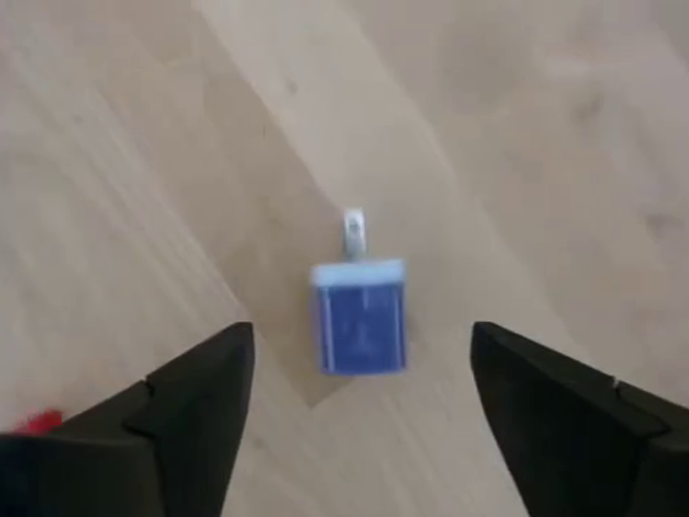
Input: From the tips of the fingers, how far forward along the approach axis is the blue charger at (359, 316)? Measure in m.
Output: about 0.031 meters
